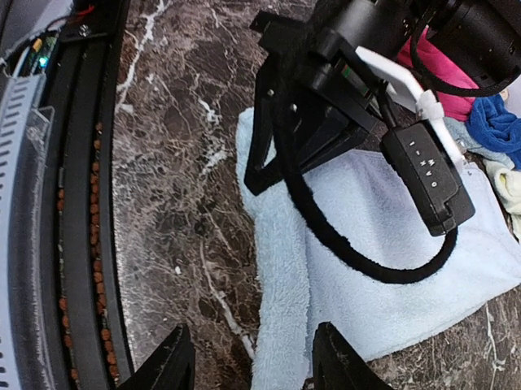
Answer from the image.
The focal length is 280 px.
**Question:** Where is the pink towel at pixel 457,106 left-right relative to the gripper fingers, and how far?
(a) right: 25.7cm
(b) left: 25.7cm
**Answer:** a

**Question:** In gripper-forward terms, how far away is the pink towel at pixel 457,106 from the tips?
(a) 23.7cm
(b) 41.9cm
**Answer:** a

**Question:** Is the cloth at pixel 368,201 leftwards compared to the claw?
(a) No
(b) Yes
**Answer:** a

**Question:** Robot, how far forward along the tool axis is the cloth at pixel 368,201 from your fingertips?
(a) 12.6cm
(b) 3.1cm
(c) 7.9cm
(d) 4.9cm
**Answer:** a

